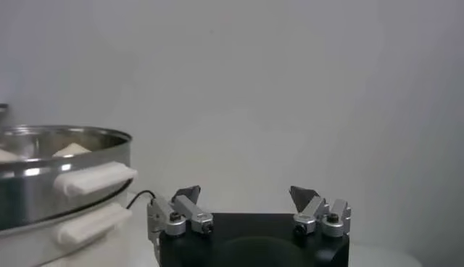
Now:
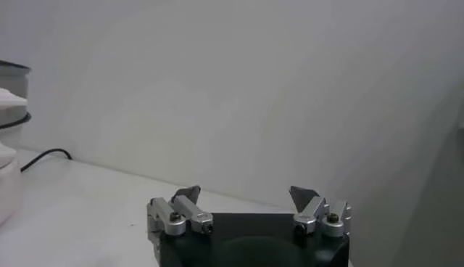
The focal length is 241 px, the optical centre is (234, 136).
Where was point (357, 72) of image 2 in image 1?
[434, 95]
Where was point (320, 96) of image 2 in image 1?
[393, 124]
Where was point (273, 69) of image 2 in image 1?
[337, 102]
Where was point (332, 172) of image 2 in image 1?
[417, 204]
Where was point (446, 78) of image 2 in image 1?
out of view
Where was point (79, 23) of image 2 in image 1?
[156, 82]
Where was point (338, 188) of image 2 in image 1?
[427, 222]
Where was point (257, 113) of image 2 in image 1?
[324, 147]
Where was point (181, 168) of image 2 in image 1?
[253, 204]
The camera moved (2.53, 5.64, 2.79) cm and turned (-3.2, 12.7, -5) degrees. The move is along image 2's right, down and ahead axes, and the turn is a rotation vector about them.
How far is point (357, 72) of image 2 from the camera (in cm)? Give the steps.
In image 1: (434, 95)
Lens distortion: small
Corrected for the turn = (434, 95) rotated by (3.2, -12.7, 5) degrees = (361, 101)
Parallax in y = 101 - 72 = 29 px
Pixels from centre = 101 - 136 = -35 px
Depth = (focal length * move down - pixels from centre * move ahead) / parallax = (241 * 5.64 - (-35) * 2.79) / 29 = (1359.24 - (-97.65)) / 29 = 1456.89 / 29 = 50.2 cm
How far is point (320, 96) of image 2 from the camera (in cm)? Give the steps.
In image 1: (393, 124)
Lens distortion: small
Corrected for the turn = (393, 124) rotated by (3.2, -12.7, 5) degrees = (326, 123)
Parallax in y = 123 - 96 = 27 px
Pixels from centre = 123 - 136 = -13 px
Depth = (focal length * move down - pixels from centre * move ahead) / parallax = (241 * 5.64 - (-13) * 2.79) / 27 = (1359.24 - (-36.27)) / 27 = 1395.51 / 27 = 51.7 cm
